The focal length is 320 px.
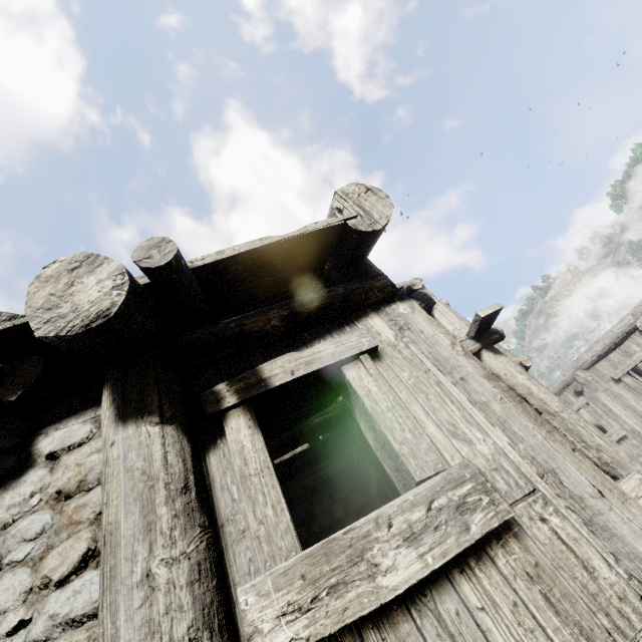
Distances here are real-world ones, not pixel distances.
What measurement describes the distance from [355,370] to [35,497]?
208 centimetres

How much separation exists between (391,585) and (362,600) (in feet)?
0.48

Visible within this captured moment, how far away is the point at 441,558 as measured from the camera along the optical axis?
5.00 feet

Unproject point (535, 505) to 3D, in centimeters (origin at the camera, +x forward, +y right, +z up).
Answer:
(175, 117, -100)

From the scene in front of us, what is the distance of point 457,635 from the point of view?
141cm

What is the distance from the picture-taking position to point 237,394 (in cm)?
228

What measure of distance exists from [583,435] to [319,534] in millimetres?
4444

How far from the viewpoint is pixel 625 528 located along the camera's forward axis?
159 centimetres

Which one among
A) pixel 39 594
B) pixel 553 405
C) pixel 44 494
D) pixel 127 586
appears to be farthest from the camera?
pixel 553 405

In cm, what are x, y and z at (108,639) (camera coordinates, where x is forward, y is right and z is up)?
(130, -86, -129)

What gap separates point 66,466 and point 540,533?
2697 mm

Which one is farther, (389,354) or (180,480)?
(389,354)

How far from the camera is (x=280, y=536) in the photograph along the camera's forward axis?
5.56 feet

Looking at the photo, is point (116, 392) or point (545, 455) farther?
point (116, 392)

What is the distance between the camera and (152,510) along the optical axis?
1.60 metres

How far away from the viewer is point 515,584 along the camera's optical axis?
1521mm

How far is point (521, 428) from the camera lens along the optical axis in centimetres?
198

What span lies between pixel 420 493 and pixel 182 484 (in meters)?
1.30

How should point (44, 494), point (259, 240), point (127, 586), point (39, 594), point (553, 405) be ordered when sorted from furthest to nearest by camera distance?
point (553, 405) → point (259, 240) → point (44, 494) → point (39, 594) → point (127, 586)

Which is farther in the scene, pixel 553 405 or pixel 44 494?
pixel 553 405

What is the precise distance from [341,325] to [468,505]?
62.5 inches

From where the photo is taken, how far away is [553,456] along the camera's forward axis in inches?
72.6

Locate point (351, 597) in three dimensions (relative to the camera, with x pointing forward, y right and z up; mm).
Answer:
(1451, 138, -1249)
